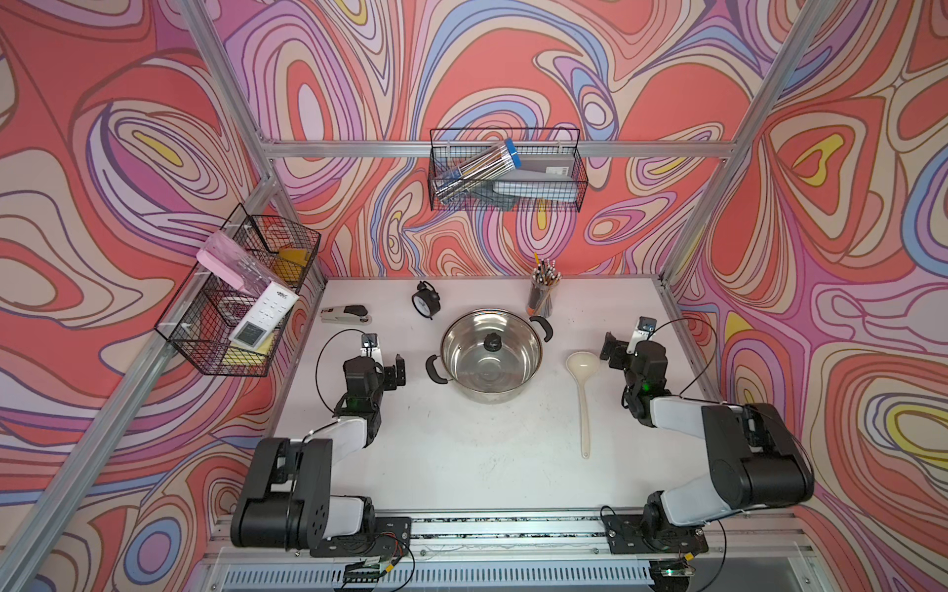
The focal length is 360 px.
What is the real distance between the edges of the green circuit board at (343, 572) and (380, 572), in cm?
7.5
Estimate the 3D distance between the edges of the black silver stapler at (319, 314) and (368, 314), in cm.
15.2
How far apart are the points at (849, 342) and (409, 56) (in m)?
1.024
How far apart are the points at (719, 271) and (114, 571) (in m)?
1.402
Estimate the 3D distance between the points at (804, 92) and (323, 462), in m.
1.114
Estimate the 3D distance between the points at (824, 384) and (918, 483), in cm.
18.7
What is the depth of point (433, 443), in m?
0.902
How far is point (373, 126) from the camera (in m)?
0.891
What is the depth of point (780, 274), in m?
0.794
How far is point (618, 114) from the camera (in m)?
0.880
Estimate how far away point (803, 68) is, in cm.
74.9
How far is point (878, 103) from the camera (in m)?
0.599
